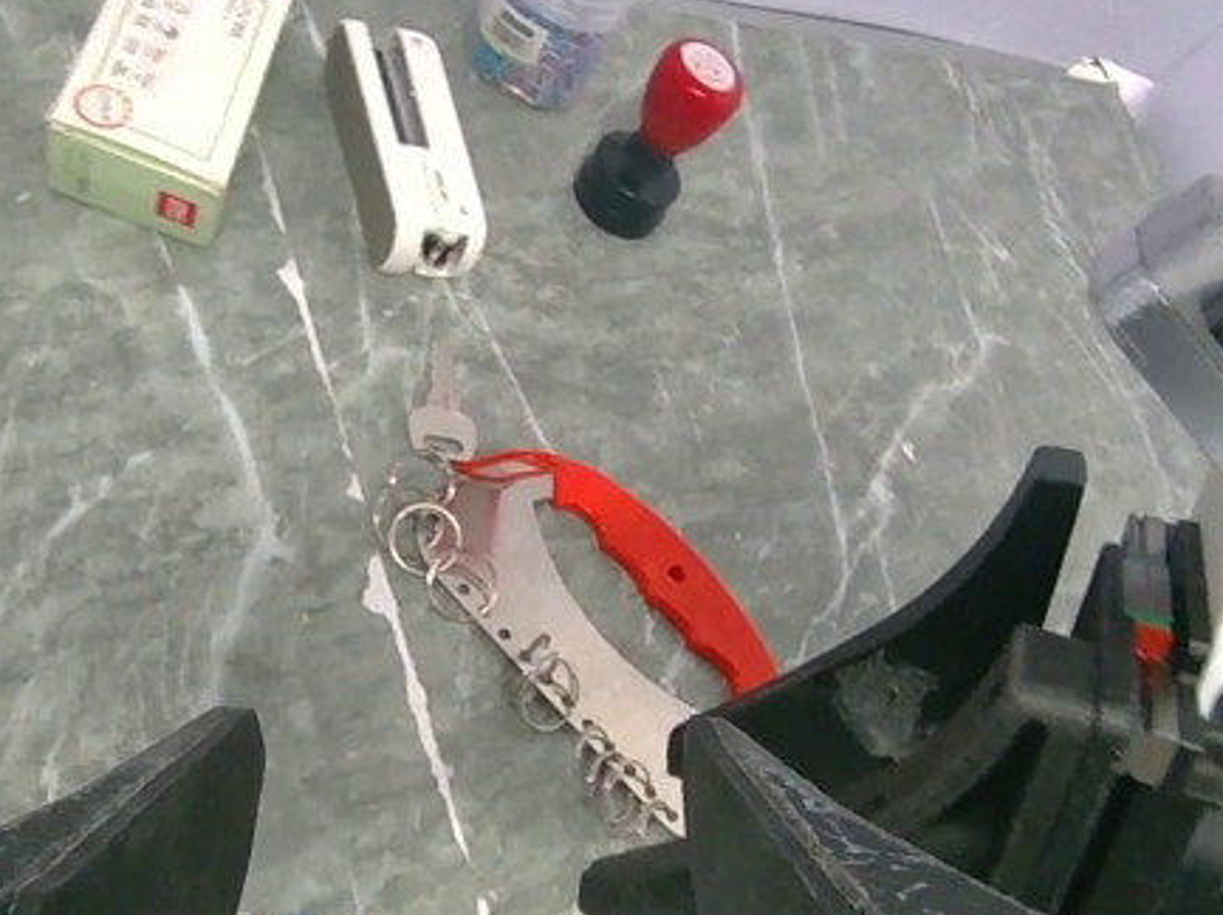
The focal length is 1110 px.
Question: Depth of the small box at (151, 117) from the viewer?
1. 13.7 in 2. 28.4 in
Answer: 1

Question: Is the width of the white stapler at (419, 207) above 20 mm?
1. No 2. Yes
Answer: 2

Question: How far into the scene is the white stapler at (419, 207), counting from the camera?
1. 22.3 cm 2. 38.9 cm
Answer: 2

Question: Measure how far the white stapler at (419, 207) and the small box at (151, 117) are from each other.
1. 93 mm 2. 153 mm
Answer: 1

